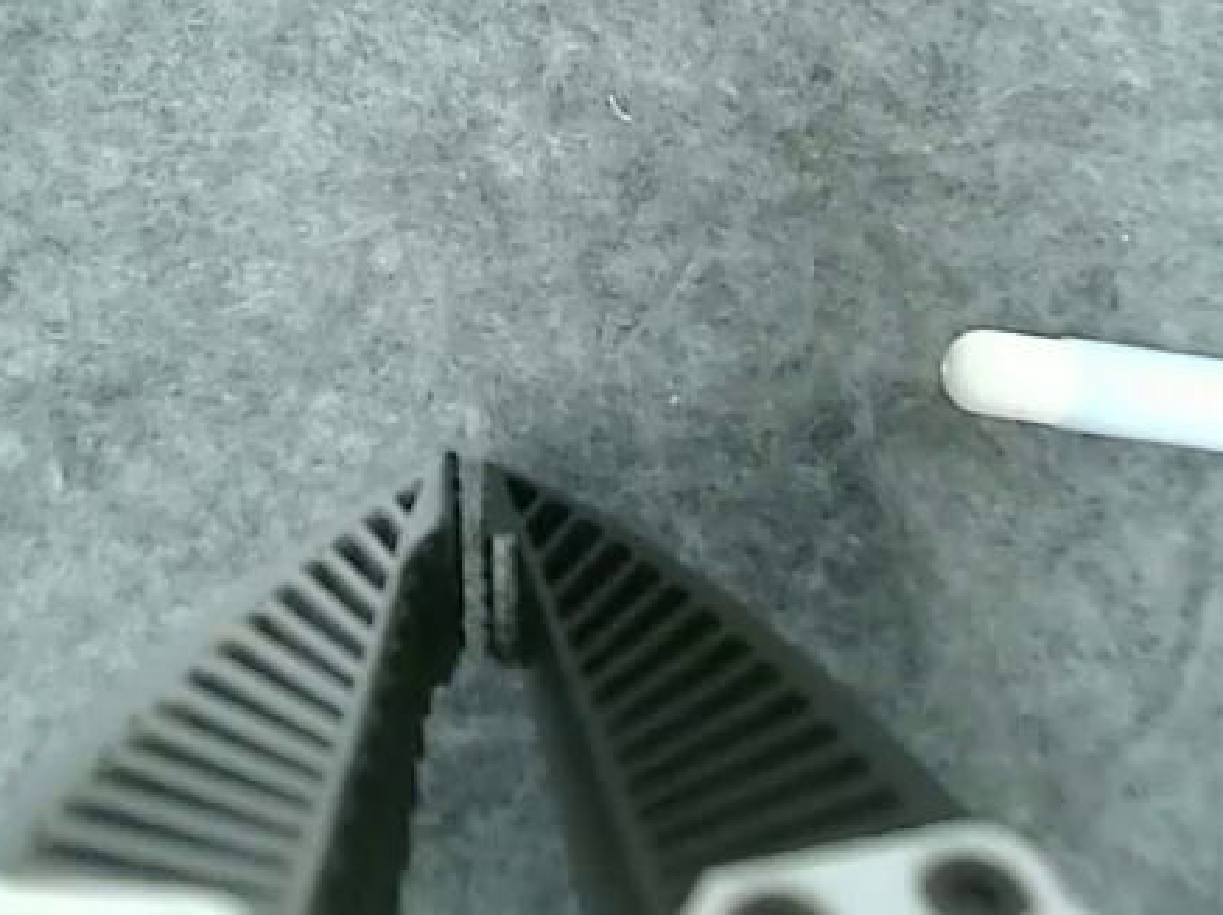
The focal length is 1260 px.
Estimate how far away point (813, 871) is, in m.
0.073
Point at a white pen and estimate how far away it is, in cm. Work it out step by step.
Position in the image: (1199, 409)
Endpoints: (1198, 448), (1212, 360)
Size in pixels = sqrt((1212 - 1198)^2 + (448 - 360)^2) = 89 px
Real size ≈ 1.2 cm
Depth = focal length * real size / size in pixels = 1260 * 1.2 / 89 = 17.0 cm
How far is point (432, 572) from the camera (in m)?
0.118
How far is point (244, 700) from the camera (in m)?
0.095
